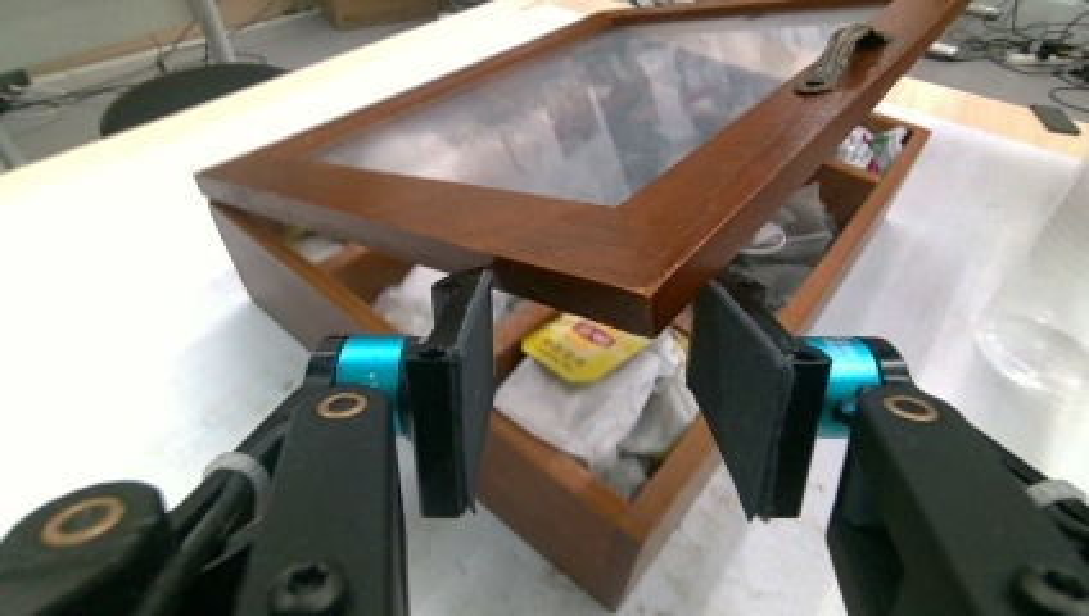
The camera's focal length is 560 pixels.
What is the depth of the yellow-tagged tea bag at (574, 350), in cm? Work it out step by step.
True span ≈ 2.9 cm
Edges: (524, 336), (623, 364)
Span in the image = √((623 − 524)² + (364 − 336)²) = 103 px
Distance from the camera = focal length × true span / span in the image = 560 × 2.9 / 103 = 15.8 cm
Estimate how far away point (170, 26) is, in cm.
152.9
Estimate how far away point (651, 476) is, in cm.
14.3
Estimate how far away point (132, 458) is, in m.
0.186
